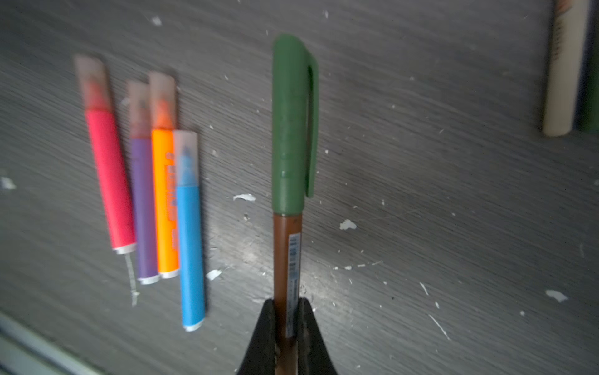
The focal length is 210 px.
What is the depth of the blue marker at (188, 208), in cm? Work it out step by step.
Real span ≈ 13.3 cm
Edge pixels: (185, 130), (194, 330)
Apparent span = sqrt((194 - 185)^2 + (330 - 130)^2) = 200 px
Distance = focal length * real span / apparent span = 210 * 13.3 / 200 = 14.0 cm
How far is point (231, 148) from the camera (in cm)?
15.1
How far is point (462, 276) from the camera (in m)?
0.14
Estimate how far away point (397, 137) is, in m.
0.14
